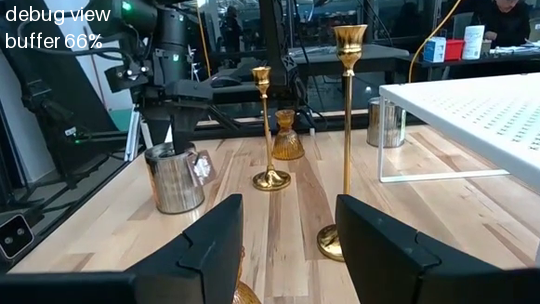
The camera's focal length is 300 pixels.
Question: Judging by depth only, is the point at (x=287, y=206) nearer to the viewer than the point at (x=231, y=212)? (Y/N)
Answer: N

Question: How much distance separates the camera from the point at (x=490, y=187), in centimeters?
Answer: 45.6 cm

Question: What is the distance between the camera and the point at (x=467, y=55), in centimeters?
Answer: 228.9 cm

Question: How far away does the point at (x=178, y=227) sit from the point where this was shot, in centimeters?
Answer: 42.9 cm

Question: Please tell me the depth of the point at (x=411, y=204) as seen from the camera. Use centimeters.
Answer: 43.4 cm

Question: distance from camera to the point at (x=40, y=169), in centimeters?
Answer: 279.1 cm

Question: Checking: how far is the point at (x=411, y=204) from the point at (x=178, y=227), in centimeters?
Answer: 33.4 cm

